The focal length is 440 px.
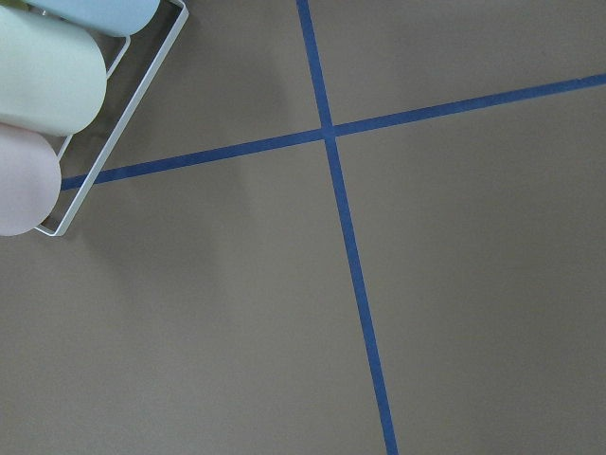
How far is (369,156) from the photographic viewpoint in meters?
0.39

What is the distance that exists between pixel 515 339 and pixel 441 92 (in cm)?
23.2

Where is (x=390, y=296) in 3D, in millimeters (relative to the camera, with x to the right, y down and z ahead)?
(78, 59, 393)

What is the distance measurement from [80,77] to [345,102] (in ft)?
0.69

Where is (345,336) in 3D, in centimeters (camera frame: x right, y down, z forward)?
(3.7, 9.5, 39.2)

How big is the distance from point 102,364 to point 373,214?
271 millimetres

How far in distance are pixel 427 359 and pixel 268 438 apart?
158 millimetres

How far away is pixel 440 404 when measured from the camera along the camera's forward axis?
0.40 metres

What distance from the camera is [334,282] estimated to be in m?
0.39

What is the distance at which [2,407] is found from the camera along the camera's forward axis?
14.96 inches

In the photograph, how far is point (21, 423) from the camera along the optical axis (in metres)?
0.38

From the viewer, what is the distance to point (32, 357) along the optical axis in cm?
38.1

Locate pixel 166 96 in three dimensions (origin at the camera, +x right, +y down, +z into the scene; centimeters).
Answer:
(-11.9, -11.6, 38.3)

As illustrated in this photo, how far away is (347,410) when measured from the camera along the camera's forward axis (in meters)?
0.39

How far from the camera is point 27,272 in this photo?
0.38 m

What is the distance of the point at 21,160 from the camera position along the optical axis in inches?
10.74

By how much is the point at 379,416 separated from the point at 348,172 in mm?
220

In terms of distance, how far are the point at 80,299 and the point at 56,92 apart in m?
0.19
